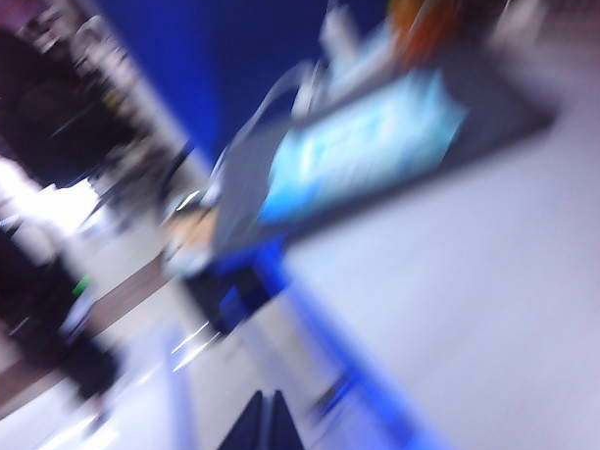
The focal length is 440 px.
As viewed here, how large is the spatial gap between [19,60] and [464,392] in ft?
8.535

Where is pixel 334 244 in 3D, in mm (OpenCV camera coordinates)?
(38, 22, 488)

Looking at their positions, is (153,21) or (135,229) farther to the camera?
(135,229)

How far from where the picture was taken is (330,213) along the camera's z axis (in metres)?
0.503

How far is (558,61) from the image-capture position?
0.522 m

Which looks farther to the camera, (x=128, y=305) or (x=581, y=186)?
(x=128, y=305)

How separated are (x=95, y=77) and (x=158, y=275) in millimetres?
1257

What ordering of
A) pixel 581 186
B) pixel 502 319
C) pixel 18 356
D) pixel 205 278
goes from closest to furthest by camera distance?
1. pixel 502 319
2. pixel 581 186
3. pixel 18 356
4. pixel 205 278

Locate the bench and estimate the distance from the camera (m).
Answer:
(500, 286), 0.351 m

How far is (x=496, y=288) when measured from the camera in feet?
1.153

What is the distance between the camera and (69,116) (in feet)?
7.688

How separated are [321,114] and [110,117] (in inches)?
84.15

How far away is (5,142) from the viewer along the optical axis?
228.0 centimetres

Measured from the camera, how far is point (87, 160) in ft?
8.137

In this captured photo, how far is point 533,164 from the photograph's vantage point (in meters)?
0.427

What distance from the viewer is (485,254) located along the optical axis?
38.0cm

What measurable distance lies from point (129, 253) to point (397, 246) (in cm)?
230.6

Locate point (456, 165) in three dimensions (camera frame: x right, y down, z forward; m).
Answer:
(0.165, -0.063, 0.469)
